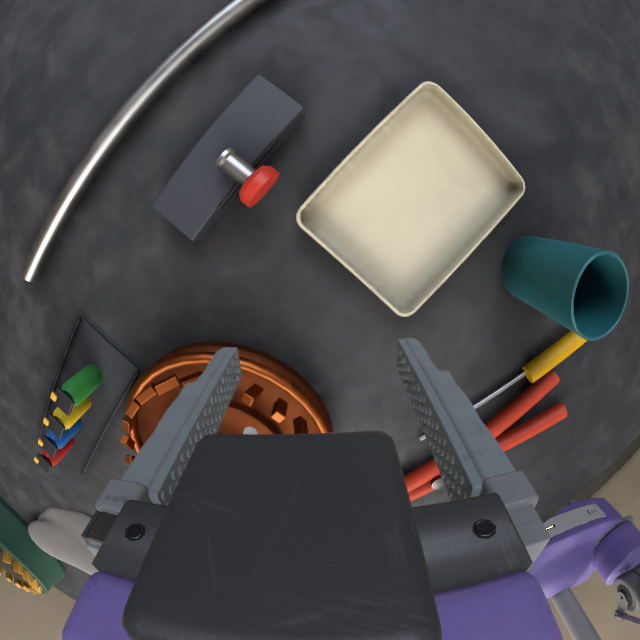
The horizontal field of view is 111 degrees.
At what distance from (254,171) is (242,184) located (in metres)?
0.013

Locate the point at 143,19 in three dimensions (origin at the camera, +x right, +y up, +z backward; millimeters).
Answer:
(-177, 302, -200)

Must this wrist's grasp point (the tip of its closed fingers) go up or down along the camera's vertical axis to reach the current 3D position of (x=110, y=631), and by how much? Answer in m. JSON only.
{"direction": "down", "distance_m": 0.029}

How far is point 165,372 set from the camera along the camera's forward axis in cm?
29.8

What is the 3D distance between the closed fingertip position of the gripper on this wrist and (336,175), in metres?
0.163

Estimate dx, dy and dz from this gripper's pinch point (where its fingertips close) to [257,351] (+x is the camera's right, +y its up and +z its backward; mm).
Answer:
(-58, -10, -141)

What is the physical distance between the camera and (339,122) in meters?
0.245

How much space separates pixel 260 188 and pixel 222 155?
40 mm

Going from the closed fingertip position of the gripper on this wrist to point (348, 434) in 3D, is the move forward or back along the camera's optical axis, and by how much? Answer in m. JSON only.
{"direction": "back", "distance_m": 0.120}

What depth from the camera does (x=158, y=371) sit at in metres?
0.287

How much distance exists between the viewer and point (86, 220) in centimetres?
26.9

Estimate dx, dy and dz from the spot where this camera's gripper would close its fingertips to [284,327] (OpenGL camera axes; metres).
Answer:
(-0.032, 0.013, -0.137)

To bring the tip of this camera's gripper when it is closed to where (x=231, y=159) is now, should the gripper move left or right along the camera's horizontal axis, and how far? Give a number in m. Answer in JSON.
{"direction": "left", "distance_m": 0.063}

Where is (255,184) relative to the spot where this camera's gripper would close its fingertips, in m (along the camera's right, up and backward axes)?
(-0.043, 0.113, -0.045)

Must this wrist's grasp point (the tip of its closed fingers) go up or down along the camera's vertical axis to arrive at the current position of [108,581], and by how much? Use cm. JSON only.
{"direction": "down", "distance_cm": 2.7}

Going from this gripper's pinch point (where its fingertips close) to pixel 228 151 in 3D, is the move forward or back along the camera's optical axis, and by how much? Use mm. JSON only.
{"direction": "forward", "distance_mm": 45}

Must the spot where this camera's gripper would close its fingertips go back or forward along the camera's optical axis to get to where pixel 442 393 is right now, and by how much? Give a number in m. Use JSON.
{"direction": "back", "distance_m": 0.057}

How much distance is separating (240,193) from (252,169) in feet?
0.066

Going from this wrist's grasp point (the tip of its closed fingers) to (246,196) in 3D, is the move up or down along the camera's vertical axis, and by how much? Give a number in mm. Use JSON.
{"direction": "up", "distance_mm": 106}

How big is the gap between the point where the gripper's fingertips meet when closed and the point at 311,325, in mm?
137
